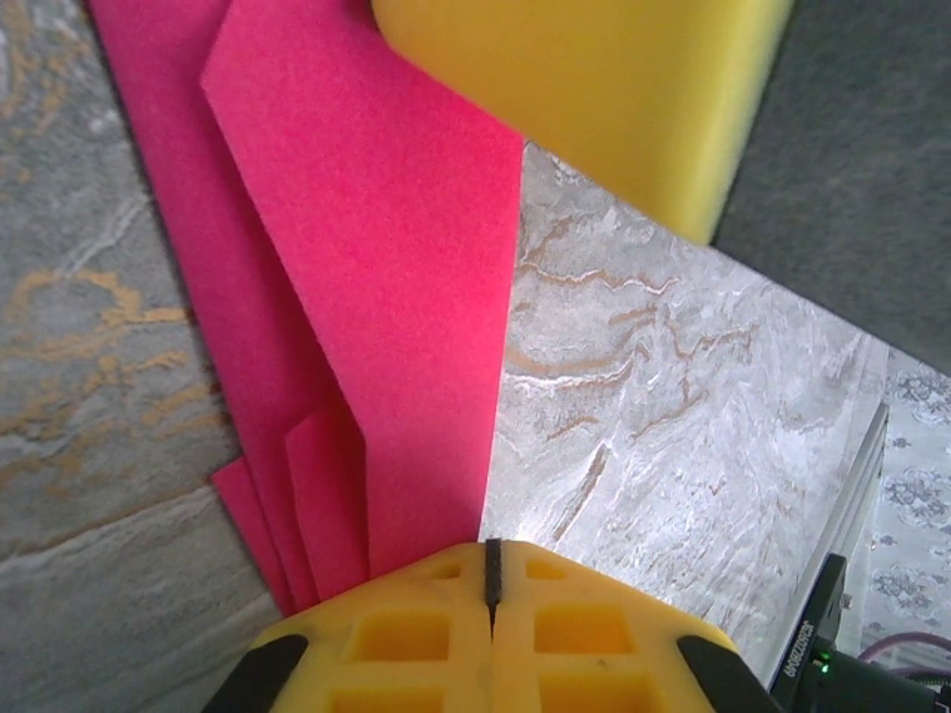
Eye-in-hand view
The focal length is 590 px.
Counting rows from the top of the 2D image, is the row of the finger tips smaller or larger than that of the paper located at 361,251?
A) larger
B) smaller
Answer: A)
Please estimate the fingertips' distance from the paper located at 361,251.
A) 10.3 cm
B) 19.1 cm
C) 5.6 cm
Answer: C)
